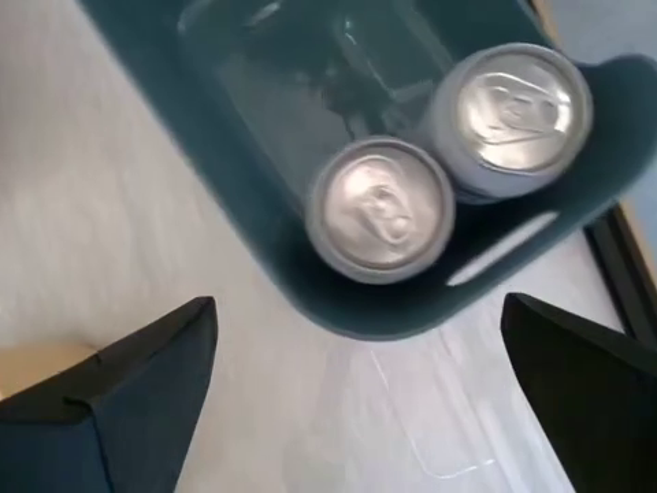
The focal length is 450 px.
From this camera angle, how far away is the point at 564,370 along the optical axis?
0.09 m

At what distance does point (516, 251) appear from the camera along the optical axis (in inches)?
7.92

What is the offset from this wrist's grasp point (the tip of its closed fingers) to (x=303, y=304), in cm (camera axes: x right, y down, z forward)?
(-2.0, 0.5, 7.8)

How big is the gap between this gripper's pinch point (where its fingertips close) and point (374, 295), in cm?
11.6

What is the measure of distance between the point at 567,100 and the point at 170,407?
0.19m

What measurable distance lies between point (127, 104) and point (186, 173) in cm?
6.7

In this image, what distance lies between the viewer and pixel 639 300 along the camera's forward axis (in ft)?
0.96

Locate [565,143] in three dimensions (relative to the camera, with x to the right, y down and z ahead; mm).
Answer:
(98, -43, 185)

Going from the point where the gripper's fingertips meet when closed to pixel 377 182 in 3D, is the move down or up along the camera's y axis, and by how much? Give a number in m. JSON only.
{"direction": "up", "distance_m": 0.046}

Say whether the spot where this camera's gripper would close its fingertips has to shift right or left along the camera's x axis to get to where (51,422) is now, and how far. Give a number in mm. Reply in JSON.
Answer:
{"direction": "left", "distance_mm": 41}

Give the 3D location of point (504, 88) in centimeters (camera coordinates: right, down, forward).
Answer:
(7.4, -6.7, 18.8)

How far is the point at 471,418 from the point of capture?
0.31 meters

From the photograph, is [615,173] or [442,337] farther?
[442,337]

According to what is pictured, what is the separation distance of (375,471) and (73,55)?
0.37m

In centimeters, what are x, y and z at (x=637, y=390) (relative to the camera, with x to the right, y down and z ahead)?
(4.8, 2.2, 6.9)

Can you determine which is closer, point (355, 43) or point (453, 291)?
point (453, 291)

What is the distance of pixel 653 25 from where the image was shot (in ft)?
3.85

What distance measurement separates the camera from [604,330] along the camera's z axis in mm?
88

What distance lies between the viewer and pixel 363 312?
0.671 ft

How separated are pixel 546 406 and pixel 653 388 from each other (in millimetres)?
28

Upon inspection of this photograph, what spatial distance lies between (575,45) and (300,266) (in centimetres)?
128.1

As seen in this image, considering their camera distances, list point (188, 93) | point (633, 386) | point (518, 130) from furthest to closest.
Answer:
point (188, 93) → point (518, 130) → point (633, 386)

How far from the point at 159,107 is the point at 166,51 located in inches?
4.69

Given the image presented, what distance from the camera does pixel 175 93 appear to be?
252 mm

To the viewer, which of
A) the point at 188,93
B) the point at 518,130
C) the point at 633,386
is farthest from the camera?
the point at 188,93

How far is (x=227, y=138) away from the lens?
303mm
